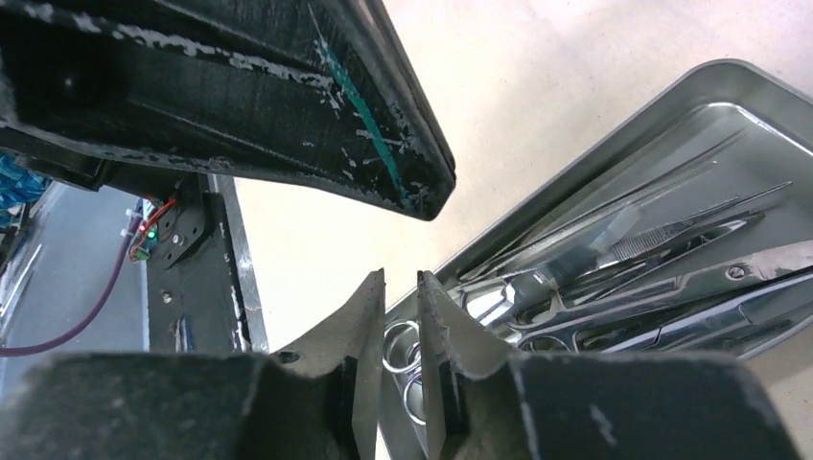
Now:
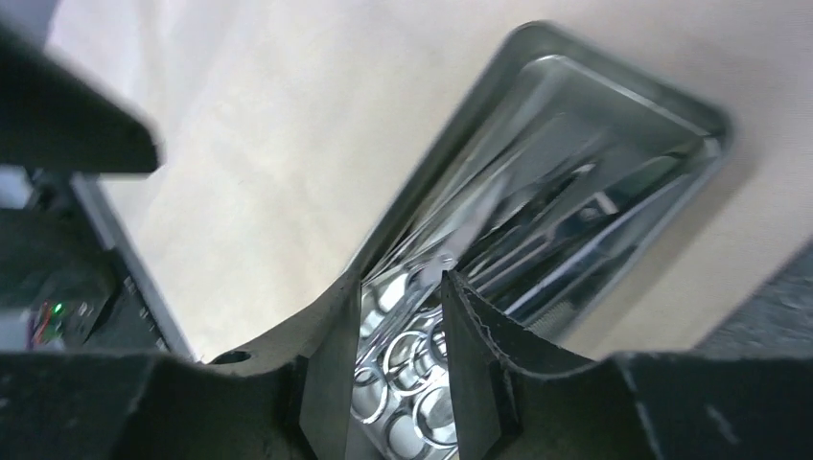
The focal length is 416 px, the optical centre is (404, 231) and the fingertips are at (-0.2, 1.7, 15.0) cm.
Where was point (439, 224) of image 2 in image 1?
[551, 243]
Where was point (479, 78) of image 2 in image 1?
[642, 108]
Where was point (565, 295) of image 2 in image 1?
[685, 348]
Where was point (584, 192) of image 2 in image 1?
[733, 248]
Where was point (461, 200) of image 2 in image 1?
[580, 225]
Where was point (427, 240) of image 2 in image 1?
[532, 256]
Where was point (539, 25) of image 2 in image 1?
[731, 62]
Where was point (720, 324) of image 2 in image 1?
out of view
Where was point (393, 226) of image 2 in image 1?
[505, 235]
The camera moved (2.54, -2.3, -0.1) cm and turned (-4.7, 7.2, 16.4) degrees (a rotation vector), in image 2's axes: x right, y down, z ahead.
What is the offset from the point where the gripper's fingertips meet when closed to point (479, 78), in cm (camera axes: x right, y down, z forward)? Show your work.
Match in image 1: (642, 108)
Lens distortion: small
Corrected for the turn = (642, 108) rotated by (4.7, -7.2, -16.4) degrees = (537, 24)
Shift in x = 537 - 479 = 58 px
Pixels from centre = 537 - 404 = 133 px
Depth = (focal length * move right - pixels from centre * move ahead) / shift = (416 * 2.54 - 133 * (-0.1)) / 58 = (1056.64 - (-13.3)) / 58 = 1069.94 / 58 = 18.4 cm
Right of the camera = (x - centre x) * depth / focal length = (479 - 404) * 18.4 / 416 = 3.3 cm
Down from the camera = (y - centre y) * depth / focal length = (78 - 231) * 18.4 / 416 = -6.8 cm
From the fingertips = (right, down, depth) - fingertips = (3.3, -6.8, 18.4) - (-0.2, 1.7, 15.0) = (3.5, -8.5, 3.4) cm
Between the fingers? no
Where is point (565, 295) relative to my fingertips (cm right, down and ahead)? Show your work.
Match in image 1: (685, 348)
Lens distortion: small
Corrected for the turn = (685, 348) rotated by (4.7, -7.2, -16.4) degrees = (627, 236)
Shift in x = 627 - 565 = 62 px
Pixels from centre = 627 - 404 = 223 px
Depth = (focal length * move right - pixels from centre * move ahead) / shift = (416 * 2.54 - 223 * (-0.1)) / 62 = (1056.64 - (-22.3)) / 62 = 1078.94 / 62 = 17.4 cm
Right of the camera = (x - centre x) * depth / focal length = (565 - 404) * 17.4 / 416 = 6.7 cm
Down from the camera = (y - centre y) * depth / focal length = (295 - 231) * 17.4 / 416 = 2.7 cm
From the fingertips = (right, down, depth) - fingertips = (6.7, 2.7, 17.4) - (-0.2, 1.7, 15.0) = (6.9, 1.0, 2.4) cm
Between the fingers? no
